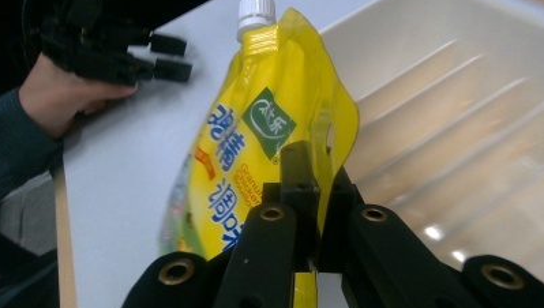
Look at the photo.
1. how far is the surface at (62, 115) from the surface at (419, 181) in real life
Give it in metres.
0.350
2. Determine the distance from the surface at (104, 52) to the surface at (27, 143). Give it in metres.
0.125
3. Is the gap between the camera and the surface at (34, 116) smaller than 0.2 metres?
no
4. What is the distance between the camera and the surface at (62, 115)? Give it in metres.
0.313
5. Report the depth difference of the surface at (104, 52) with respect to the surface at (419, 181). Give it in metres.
0.072
